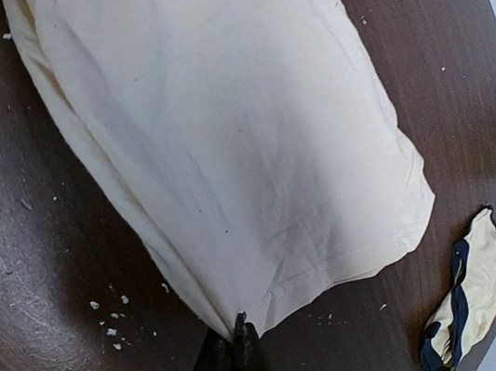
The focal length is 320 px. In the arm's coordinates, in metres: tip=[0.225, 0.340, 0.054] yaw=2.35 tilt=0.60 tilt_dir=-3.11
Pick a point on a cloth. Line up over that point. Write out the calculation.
Cloth: pixel (206, 76)
Going straight down, the gripper lands at: (190, 291)
Offset right in the picture ≈ 0.006 m
Offset up in the picture ≈ 0.094 m
Picture right, in the arm's axes = (cos(yaw), sin(yaw)) = (cos(2.35), sin(2.35)) = (-0.703, 0.711)
Picture up, in the arm's axes = (-sin(yaw), cos(yaw)) = (-0.711, -0.703)
Move = offset right × picture right + offset up × picture up = 0.006 × (-0.703, 0.711) + 0.094 × (-0.711, -0.703) = (-0.071, -0.062) m
New position = tip + move = (0.225, 0.340) + (-0.071, -0.062) = (0.154, 0.278) m
Distance to move = √((-0.071)² + (-0.062)²) = 0.094 m
Lined up before moving (within 0.02 m)? 0.094 ≥ 0.02, so no
